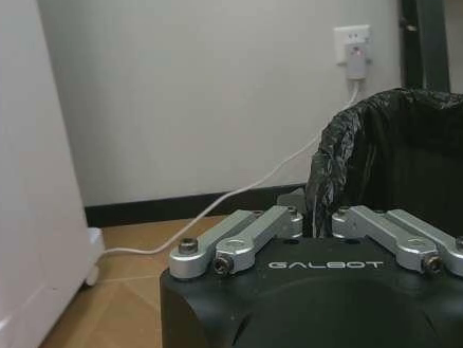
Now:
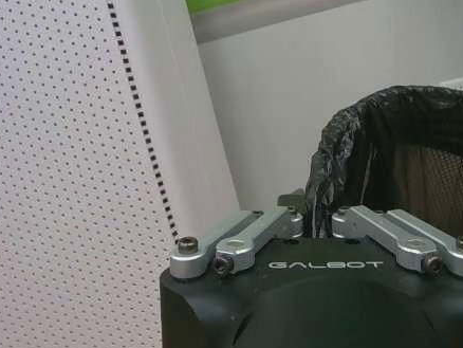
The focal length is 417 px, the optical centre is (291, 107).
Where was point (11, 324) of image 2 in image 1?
out of view
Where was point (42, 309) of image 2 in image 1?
out of view
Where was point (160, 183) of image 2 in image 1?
out of view
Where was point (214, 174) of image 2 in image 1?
[21, 92]
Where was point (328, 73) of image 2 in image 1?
[209, 0]
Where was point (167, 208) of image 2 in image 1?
out of view
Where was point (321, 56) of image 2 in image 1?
out of view
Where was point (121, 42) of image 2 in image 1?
out of view
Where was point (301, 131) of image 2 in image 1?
[172, 66]
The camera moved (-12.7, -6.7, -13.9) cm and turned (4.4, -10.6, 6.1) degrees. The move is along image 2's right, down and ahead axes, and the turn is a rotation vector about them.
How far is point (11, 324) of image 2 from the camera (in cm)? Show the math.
Same point in image 1: out of view, so can't triangulate
Depth ≈ 70.3 cm
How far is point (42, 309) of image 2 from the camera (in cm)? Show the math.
Same point in image 1: out of view, so can't triangulate
Depth ≈ 69.2 cm
